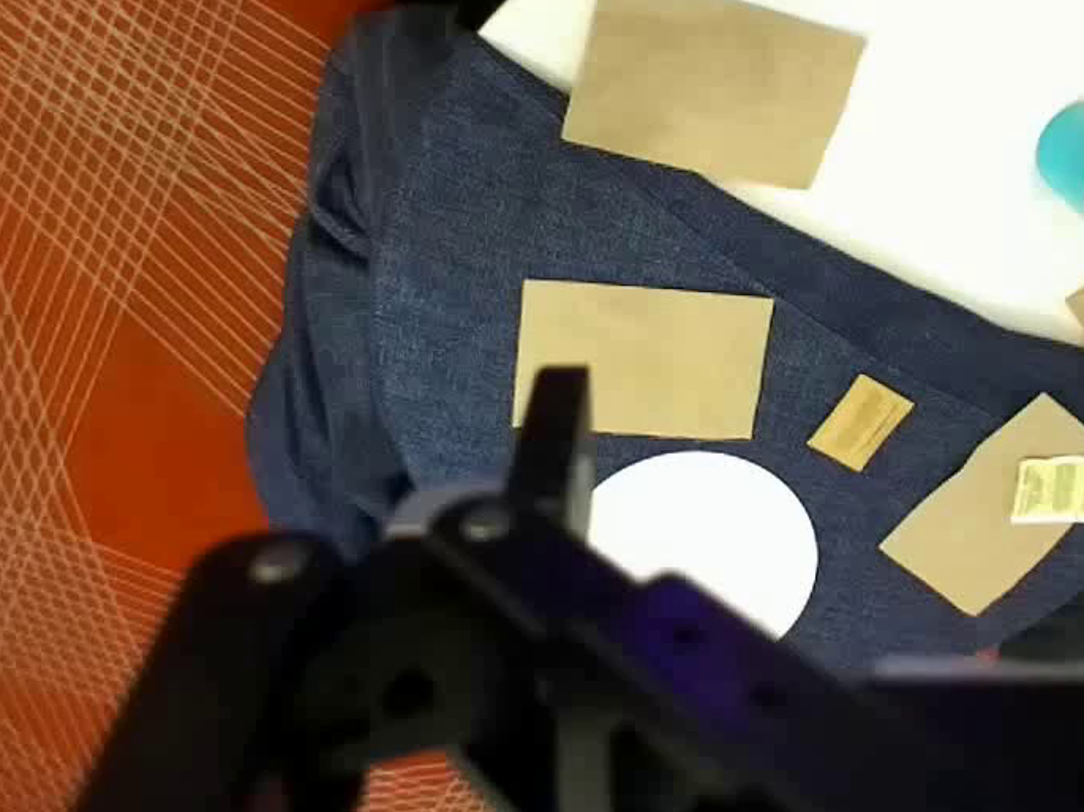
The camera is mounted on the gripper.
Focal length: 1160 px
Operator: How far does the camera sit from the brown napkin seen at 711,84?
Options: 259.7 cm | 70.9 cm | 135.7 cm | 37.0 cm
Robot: 70.9 cm
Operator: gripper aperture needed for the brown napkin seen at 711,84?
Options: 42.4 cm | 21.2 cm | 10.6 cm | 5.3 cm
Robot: 10.6 cm
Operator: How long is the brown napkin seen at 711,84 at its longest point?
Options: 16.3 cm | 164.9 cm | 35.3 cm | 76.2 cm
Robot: 16.3 cm
